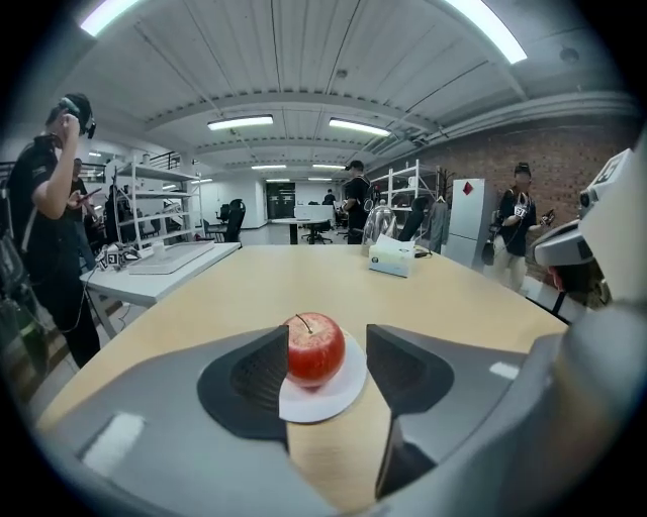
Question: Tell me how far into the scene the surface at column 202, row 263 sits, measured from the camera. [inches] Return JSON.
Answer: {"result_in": 19.0}

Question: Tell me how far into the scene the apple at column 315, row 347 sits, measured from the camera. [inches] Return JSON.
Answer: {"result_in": 5.0}

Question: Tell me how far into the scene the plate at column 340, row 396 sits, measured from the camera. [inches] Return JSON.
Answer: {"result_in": 5.0}

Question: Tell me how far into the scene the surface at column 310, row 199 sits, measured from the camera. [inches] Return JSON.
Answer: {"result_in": 183.3}

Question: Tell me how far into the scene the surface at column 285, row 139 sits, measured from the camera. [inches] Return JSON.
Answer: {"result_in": 133.2}

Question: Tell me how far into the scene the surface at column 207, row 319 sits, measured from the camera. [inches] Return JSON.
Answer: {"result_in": 9.2}

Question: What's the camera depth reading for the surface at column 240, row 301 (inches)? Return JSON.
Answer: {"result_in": 11.8}

